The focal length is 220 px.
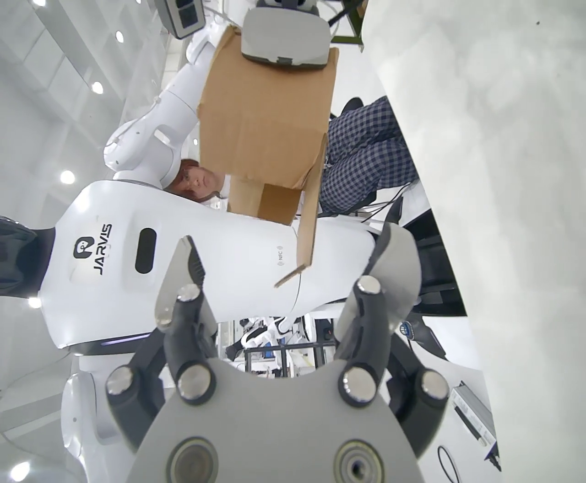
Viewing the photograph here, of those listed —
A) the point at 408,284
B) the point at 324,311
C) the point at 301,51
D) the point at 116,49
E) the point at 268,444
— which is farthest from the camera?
the point at 116,49

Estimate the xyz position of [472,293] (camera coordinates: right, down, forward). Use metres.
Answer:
(0.247, 0.078, 0.268)

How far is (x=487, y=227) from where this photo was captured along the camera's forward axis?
241 mm

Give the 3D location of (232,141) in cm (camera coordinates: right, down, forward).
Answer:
(-3.1, -5.5, 12.8)

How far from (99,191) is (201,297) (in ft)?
1.292

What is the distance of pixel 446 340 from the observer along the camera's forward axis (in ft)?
2.030

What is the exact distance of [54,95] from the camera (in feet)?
10.138

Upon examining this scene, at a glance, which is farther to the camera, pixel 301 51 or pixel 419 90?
pixel 419 90

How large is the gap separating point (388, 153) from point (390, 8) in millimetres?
385

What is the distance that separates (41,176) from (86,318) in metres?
4.624

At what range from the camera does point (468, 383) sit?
2.962 feet

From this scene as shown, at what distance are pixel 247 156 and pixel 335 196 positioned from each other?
79.1 centimetres

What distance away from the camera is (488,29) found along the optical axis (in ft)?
0.652

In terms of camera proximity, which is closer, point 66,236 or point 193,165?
point 66,236

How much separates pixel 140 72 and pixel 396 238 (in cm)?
656.8

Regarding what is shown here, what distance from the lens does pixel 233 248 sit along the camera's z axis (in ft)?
1.305

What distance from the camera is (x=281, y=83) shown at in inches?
4.99

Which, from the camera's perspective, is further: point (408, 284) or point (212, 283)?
point (212, 283)

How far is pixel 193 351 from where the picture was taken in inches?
2.60

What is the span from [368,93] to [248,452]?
2063mm

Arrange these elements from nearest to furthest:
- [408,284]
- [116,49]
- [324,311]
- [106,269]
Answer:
[408,284] → [106,269] → [324,311] → [116,49]

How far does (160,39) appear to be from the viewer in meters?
4.966

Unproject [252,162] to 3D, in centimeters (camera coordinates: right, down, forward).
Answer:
(-1.9, -4.4, 13.5)
